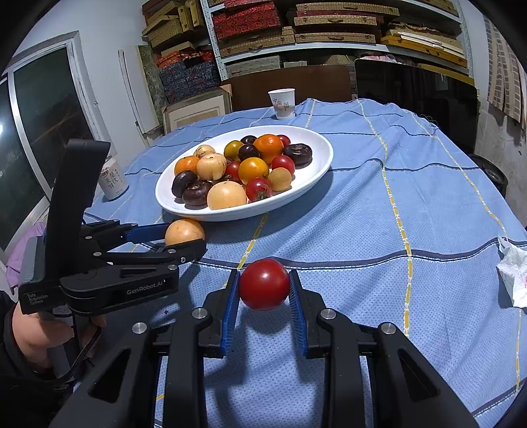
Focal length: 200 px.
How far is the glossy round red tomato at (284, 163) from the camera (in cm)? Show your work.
Actual span: about 2.8 cm
Edges: (272, 160), (294, 166)
Span in pixels = sqrt((294 - 272)^2 + (166 - 160)^2) = 23 px
Distance = focal length * actual span / span in pixels = 200 * 2.8 / 23 = 24.3 cm
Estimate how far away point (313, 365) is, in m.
0.102
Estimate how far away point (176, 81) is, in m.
1.281
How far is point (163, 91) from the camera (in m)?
1.354
